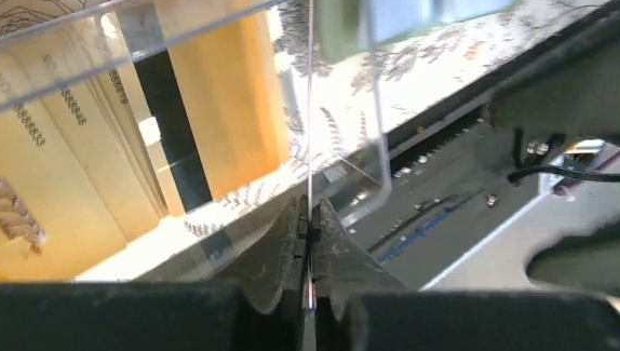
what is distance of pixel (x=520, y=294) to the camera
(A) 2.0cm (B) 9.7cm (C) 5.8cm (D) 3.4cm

(D) 3.4cm

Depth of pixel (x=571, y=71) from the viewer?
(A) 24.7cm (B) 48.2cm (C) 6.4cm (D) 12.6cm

(D) 12.6cm

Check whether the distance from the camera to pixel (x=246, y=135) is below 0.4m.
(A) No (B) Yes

(B) Yes

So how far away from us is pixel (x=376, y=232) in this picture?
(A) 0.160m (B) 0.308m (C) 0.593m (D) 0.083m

(B) 0.308m

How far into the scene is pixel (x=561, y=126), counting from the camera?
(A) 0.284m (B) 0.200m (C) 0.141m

(C) 0.141m

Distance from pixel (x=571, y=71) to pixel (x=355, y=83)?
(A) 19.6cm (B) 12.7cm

(B) 12.7cm

